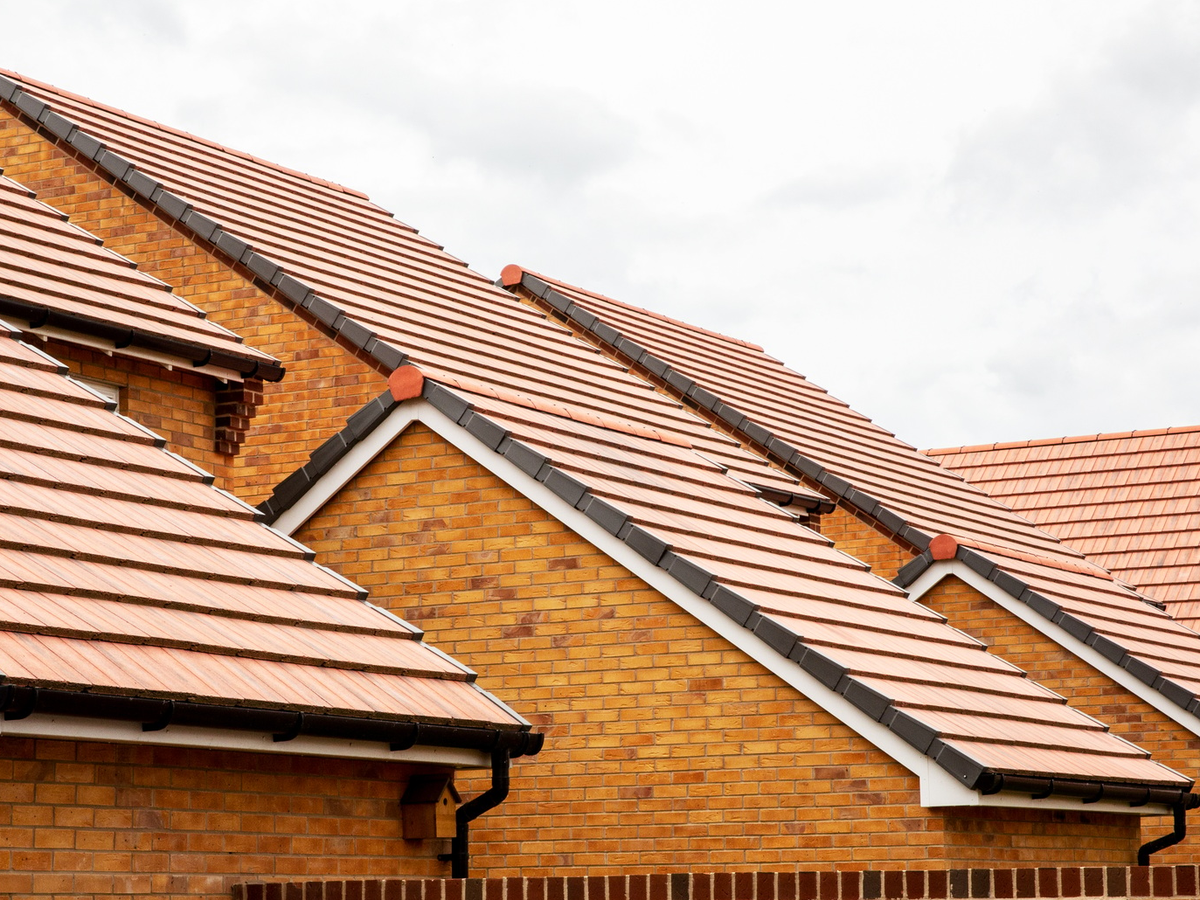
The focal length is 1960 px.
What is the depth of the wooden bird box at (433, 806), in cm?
938.3
